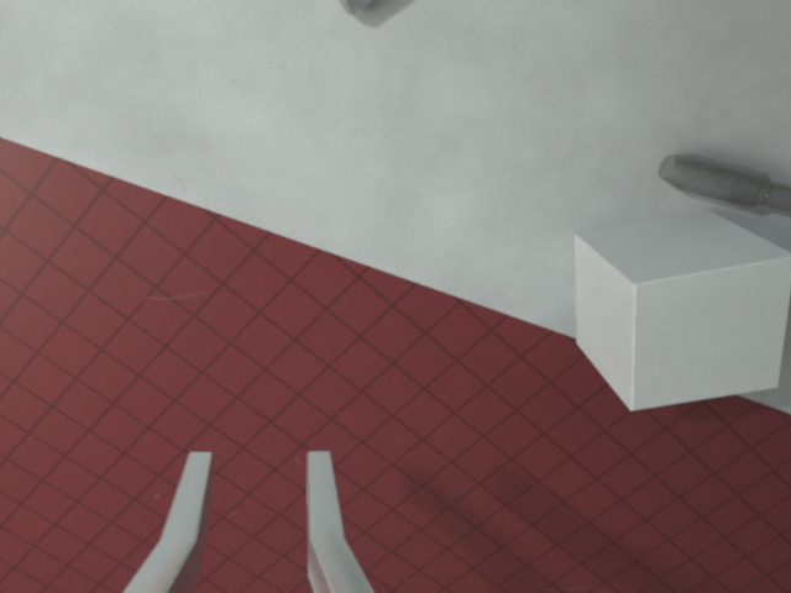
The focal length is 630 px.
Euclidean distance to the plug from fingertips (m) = 0.172
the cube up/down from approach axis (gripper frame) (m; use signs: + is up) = 0.033
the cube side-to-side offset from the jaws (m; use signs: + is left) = -0.122
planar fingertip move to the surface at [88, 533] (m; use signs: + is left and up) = 0.083, -0.100
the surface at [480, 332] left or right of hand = right
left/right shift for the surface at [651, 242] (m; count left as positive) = -0.123
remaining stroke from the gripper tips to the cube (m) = 0.030
